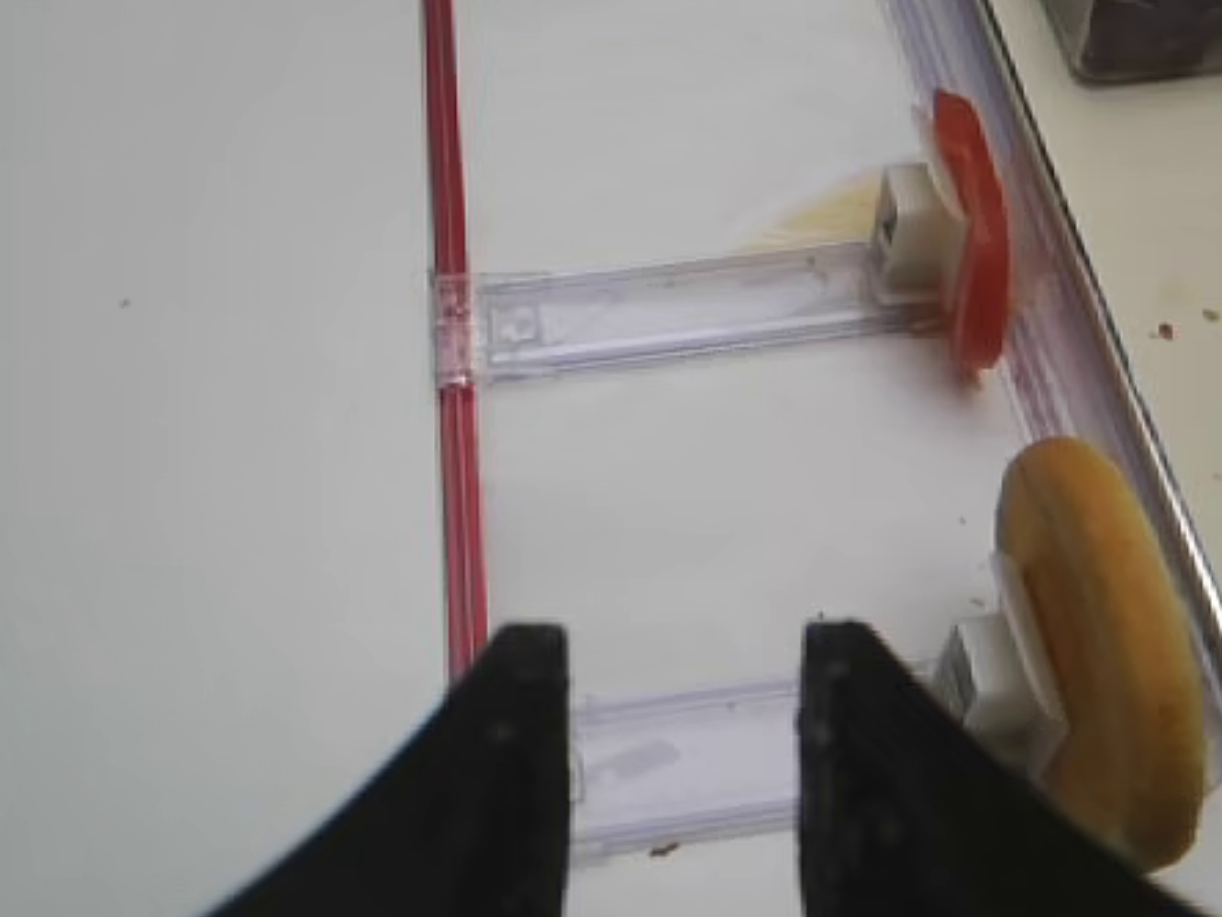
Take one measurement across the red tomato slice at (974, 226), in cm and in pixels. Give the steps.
Actual size ≈ 7.0 cm
Opposite edges: (965, 101), (986, 367)
Apparent size = √((986 − 965)² + (367 − 101)²) = 267 px
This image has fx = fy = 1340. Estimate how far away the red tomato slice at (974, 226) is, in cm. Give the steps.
Distance from the camera = focal length × actual size / apparent size = 1340 × 7.0 / 267 = 35.1 cm
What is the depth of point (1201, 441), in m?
0.35
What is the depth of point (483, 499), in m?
0.36
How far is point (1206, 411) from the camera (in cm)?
36.0
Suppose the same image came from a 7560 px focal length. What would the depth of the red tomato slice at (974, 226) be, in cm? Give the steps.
Distance from the camera = focal length × actual size / apparent size = 7560 × 7.0 / 267 = 198.2 cm
